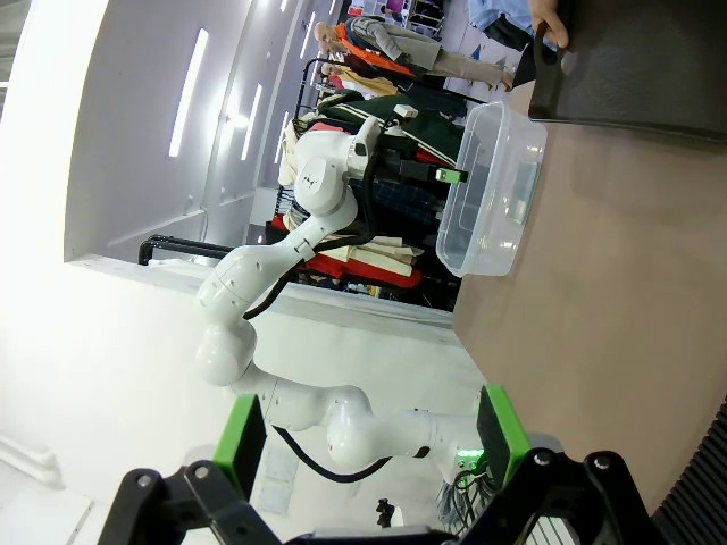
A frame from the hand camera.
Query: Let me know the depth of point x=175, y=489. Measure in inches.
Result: roughly 4 inches
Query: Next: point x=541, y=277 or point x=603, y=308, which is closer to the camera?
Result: point x=603, y=308
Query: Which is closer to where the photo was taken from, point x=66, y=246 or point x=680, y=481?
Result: point x=680, y=481
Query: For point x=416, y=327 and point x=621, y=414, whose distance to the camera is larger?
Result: point x=416, y=327
